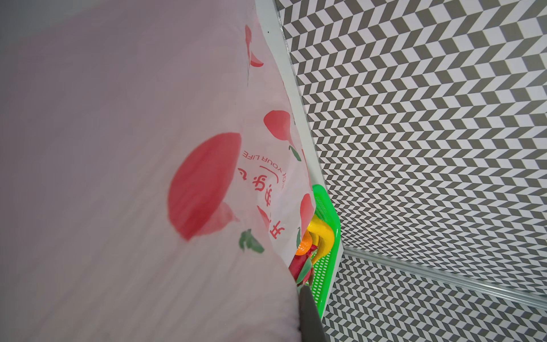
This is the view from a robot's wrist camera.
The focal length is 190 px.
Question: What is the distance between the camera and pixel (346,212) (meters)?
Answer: 0.79m

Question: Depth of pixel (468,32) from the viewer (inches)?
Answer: 13in

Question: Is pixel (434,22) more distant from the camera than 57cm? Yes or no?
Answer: no

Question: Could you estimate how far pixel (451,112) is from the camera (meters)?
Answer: 0.42m

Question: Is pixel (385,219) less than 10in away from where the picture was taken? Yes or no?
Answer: no

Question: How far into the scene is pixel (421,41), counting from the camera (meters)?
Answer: 0.37m

